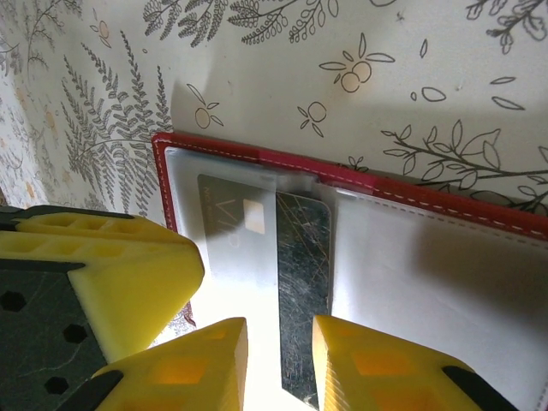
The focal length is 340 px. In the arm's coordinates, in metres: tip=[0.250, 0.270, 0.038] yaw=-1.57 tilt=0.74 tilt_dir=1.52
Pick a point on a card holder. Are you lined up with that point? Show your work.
Card holder: at (442, 271)
Spot straight below the gripper: (323, 296)
Gap right in the picture ≈ 0.032 m
Gap up in the picture ≈ 0.023 m
Picture right, in the arm's axes = (cos(yaw), sin(yaw)) = (cos(-1.57), sin(-1.57)) = (0.001, -1.000)
Picture up, in the arm's axes = (-sin(yaw), cos(yaw)) = (1.000, 0.001)
Move = gap right * picture right + gap up * picture up = 0.032 * (0.001, -1.000) + 0.023 * (1.000, 0.001) = (0.023, -0.032) m
New position = tip + move = (0.250, 0.270) + (0.023, -0.032) = (0.273, 0.238) m
Length of the move = sqrt(0.023^2 + (-0.032)^2) = 0.039 m
Lined up (within 0.02 m)? 0.039 >= 0.02, so no
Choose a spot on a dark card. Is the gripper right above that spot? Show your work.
Dark card: at (303, 218)
Spot straight below the gripper: (323, 296)
Gap right in the picture ≈ -0.007 m
Gap up in the picture ≈ 0.026 m
Picture right, in the arm's axes = (cos(yaw), sin(yaw)) = (cos(-1.57), sin(-1.57)) = (0.001, -1.000)
Picture up, in the arm's axes = (-sin(yaw), cos(yaw)) = (1.000, 0.001)
Move = gap right * picture right + gap up * picture up = -0.007 * (0.001, -1.000) + 0.026 * (1.000, 0.001) = (0.026, 0.007) m
New position = tip + move = (0.250, 0.270) + (0.026, 0.007) = (0.276, 0.277) m
Length of the move = sqrt(0.026^2 + 0.007^2) = 0.027 m
Lined up (within 0.02 m)? 0.027 >= 0.02, so no
